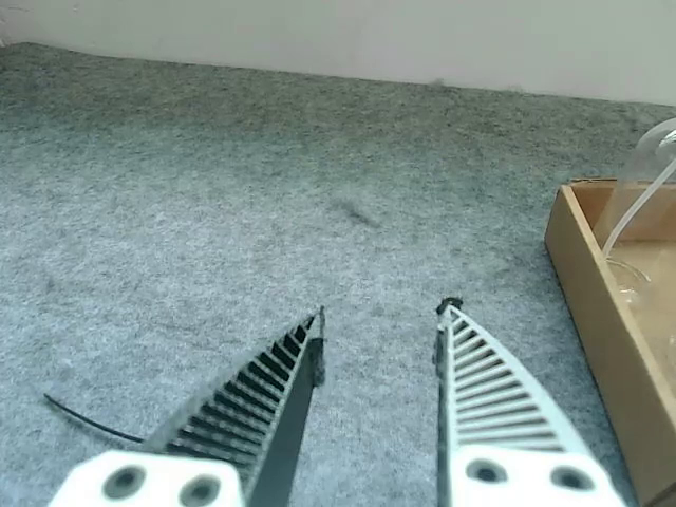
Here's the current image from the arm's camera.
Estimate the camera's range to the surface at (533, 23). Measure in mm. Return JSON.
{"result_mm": 377}

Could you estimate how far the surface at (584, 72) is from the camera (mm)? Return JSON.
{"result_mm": 395}

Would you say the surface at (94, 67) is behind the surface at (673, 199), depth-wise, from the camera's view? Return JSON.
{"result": true}

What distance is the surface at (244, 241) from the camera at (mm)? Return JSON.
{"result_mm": 288}

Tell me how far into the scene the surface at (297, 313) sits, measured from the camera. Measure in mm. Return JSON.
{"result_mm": 250}

